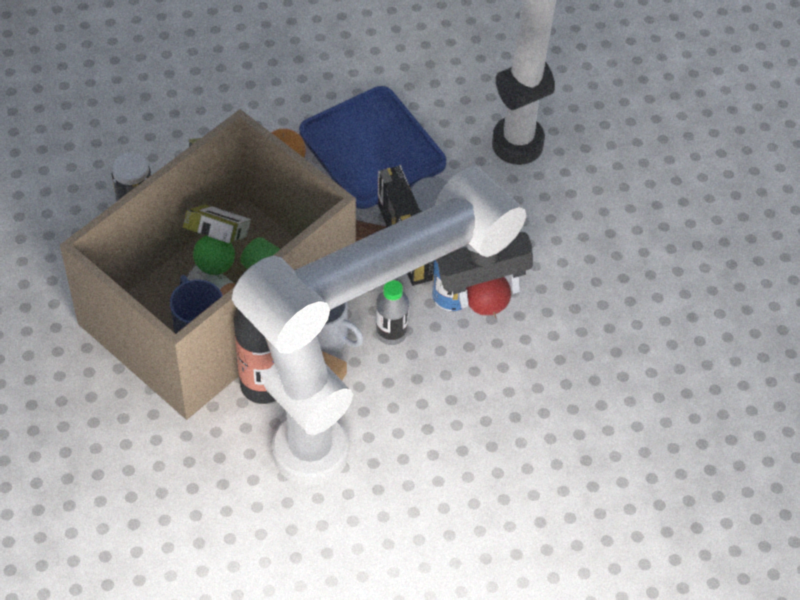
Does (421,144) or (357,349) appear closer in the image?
(357,349)

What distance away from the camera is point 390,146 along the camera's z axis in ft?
10.220

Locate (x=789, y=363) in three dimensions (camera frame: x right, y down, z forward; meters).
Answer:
(0.632, 0.103, 2.884)

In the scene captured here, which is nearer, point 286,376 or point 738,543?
point 286,376

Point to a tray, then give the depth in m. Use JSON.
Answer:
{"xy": [371, 143], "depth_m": 3.118}

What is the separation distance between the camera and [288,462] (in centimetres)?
272.1

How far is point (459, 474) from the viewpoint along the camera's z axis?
2.756m

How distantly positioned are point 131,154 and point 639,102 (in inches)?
36.25

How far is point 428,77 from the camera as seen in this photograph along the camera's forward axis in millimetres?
3211

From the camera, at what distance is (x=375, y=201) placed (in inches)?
119.57

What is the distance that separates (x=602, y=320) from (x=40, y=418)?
92.0 cm

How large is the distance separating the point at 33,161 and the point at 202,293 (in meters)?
0.457

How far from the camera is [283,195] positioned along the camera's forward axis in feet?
9.604

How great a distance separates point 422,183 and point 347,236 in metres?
0.247

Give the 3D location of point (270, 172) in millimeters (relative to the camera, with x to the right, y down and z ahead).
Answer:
(-212, -209, 2909)

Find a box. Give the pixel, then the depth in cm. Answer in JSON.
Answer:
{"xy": [216, 223], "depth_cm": 283.3}

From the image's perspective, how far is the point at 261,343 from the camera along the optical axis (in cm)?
267.2

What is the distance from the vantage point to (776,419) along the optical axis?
2824 mm

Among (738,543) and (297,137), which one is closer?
(738,543)
